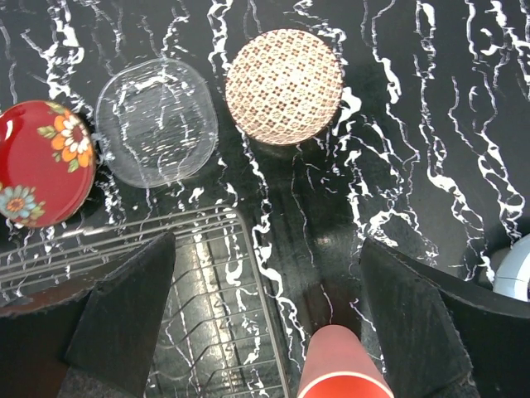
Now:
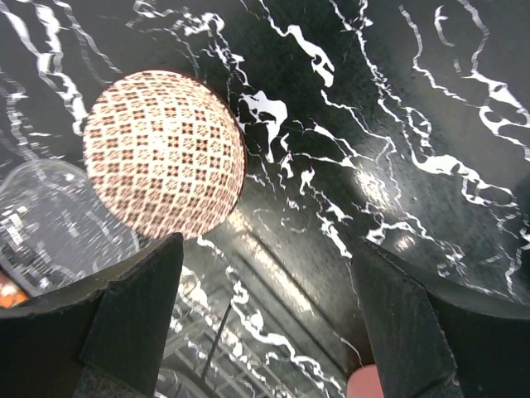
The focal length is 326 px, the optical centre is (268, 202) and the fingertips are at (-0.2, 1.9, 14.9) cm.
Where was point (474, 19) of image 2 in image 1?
[491, 102]
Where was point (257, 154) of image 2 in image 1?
[327, 126]
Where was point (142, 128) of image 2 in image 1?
[278, 67]
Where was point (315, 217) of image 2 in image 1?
[347, 186]
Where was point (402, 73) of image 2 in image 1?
[440, 114]
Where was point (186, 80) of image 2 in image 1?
[323, 48]
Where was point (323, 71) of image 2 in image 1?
[393, 93]
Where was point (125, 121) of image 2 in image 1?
[273, 55]
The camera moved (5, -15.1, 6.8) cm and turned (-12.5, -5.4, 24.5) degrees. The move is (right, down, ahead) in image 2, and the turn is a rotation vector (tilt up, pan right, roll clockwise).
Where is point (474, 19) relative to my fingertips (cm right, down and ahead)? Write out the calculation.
In image 1: (491, 102)
Lens distortion: small
Corrected for the turn = (491, 102) rotated by (12.5, 5.4, -24.5) degrees = (481, -106)
Parallax in y = -106 − 19 = -125 px
Pixels from centre = -106 − 202 = -308 px
Depth = (focal length × move down − pixels from centre × move ahead) / parallax = (326 × (-15.1) − (-308) × 6.8) / (-125) = (-4922.6 − (-2094.4)) / (-125) = -2828.2 / (-125) = 22.6 cm
Right of the camera ≈ 14.5 cm
Down from the camera ≈ -12.9 cm
From the fingertips = (right, down, depth) − fingertips = (14.5, -12.9, 22.6) − (-0.2, 1.9, 14.9) = (14.7, -14.8, 7.7) cm
Is that point where the fingertips would close? no
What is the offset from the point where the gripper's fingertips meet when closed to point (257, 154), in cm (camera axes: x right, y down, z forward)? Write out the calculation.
In image 1: (327, 126)
Lens distortion: small
Corrected for the turn = (327, 126) rotated by (12.5, 5.4, -24.5) degrees = (308, 18)
Parallax in y = 18 − 154 = -136 px
Pixels from centre = 18 − 202 = -184 px
Depth = (focal length × move down − pixels from centre × move ahead) / parallax = (326 × (-15.1) − (-184) × 6.8) / (-136) = (-4922.6 − (-1251.2)) / (-136) = -3671.4 / (-136) = 27.0 cm
Right of the camera = (x − centre x) × depth / focal length = (257 − 268) × 27.0 / 326 = -0.9 cm
Down from the camera = (y − centre y) × depth / focal length = (154 − 202) × 27.0 / 326 = -4.0 cm
From the fingertips = (right, down, depth) − fingertips = (-0.9, -4.0, 27.0) − (-0.2, 1.9, 14.9) = (-0.7, -5.9, 12.1) cm
Is that point where the fingertips would close? no
